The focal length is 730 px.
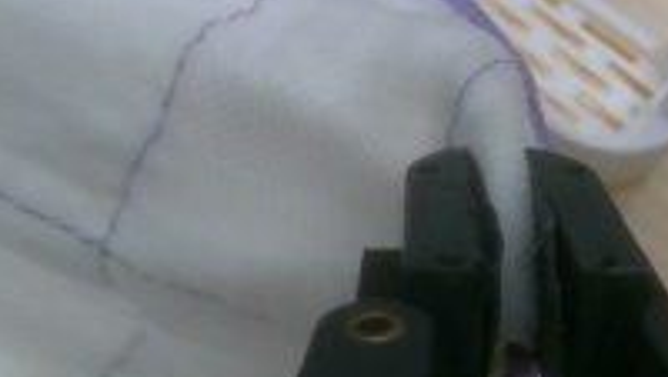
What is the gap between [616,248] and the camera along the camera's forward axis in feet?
0.250

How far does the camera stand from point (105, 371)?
169 mm

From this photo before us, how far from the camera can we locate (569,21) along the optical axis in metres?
0.230

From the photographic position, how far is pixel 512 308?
8.9 centimetres

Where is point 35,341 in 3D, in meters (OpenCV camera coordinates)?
(-0.066, 0.034, 0.173)

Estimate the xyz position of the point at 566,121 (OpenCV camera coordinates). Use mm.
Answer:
(65, -19, 195)

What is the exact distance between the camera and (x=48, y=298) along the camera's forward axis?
0.169 metres

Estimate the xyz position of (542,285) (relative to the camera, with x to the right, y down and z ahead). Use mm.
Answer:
(25, 12, 86)

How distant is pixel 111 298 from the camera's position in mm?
156

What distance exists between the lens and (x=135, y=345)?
16.1cm

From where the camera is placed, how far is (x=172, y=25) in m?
0.118

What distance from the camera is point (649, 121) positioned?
19.6 centimetres

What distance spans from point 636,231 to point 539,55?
0.205ft

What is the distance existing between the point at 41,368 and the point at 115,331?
23mm
